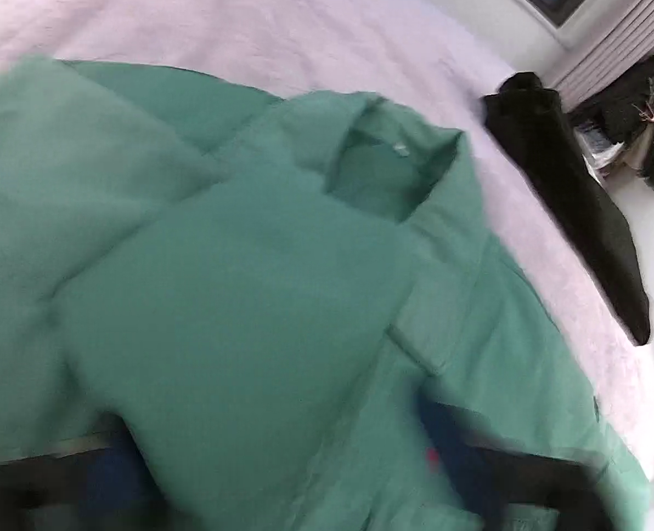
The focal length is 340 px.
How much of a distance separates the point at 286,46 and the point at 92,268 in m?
0.25

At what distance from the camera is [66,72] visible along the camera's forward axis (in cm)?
13.4

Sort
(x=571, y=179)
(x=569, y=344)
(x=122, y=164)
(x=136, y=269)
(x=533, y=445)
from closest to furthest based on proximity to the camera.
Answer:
(x=136, y=269) → (x=122, y=164) → (x=533, y=445) → (x=569, y=344) → (x=571, y=179)

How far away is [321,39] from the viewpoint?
29.1cm

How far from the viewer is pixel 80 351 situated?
0.09 m

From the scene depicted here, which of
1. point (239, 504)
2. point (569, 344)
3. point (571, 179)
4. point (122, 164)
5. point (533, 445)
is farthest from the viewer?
point (571, 179)

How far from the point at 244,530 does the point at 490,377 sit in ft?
0.50

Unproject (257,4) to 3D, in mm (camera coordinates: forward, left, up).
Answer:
(281, 66, 287)

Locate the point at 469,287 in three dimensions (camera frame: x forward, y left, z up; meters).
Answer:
(0.191, -0.086, -0.012)

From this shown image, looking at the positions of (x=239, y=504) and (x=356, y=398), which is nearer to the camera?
(x=239, y=504)

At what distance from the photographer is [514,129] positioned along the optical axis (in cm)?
36.2

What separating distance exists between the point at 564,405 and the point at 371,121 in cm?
25.6

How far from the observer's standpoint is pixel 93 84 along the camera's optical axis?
0.456 feet

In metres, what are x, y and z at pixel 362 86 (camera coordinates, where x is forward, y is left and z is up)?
(0.270, -0.035, 0.160)

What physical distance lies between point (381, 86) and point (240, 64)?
0.14 metres

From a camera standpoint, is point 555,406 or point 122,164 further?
point 555,406

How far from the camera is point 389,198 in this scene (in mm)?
200

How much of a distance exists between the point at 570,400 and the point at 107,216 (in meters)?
0.33

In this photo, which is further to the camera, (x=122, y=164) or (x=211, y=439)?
(x=122, y=164)

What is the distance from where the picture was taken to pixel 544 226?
12.31 inches

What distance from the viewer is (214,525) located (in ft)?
0.26

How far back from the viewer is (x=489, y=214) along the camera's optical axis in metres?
0.25

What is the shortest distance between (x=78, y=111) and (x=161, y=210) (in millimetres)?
85
